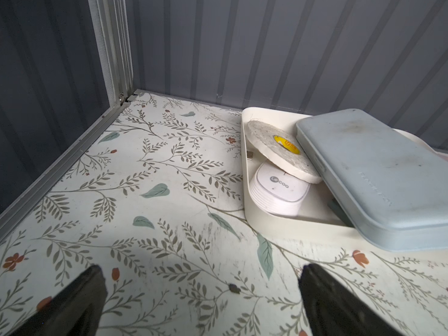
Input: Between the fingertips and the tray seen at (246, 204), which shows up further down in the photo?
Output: the fingertips
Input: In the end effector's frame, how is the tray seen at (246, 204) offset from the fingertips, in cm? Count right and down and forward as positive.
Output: (4.6, 4.2, 10.1)
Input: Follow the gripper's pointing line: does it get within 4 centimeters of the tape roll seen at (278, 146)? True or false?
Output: false
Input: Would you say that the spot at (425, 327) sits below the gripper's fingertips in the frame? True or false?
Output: true
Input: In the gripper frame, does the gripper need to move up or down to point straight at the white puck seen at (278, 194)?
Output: down
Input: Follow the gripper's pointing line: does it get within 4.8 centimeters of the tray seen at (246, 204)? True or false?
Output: false
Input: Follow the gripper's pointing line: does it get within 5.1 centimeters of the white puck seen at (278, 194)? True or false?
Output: false
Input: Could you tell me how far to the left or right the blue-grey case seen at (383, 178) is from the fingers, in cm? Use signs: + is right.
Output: 15.6
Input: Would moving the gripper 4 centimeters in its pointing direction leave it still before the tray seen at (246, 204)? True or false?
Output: true
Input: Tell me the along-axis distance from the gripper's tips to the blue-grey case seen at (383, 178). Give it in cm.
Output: 8.6
